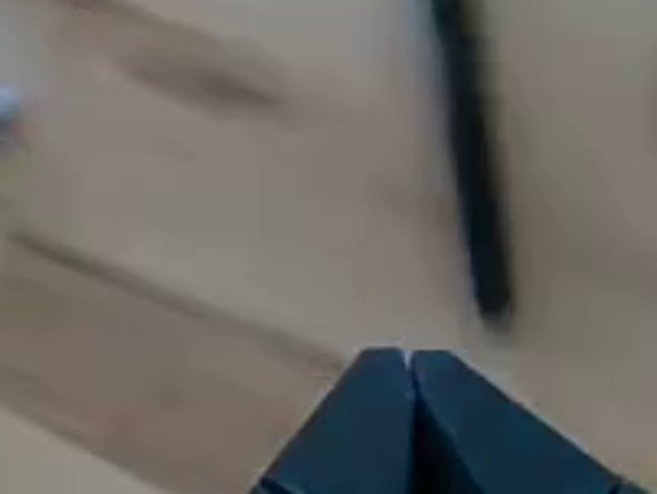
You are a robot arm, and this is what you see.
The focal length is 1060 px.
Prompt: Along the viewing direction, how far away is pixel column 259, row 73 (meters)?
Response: 0.180 meters

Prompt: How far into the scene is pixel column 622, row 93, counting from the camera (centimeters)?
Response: 16.3 centimeters

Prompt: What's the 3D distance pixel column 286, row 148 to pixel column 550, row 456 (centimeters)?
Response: 10.9 centimeters

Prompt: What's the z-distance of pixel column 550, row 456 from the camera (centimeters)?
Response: 8.1 centimeters

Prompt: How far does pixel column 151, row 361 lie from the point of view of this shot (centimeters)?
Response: 20.1 centimeters

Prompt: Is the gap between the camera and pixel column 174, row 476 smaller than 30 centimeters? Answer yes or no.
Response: yes

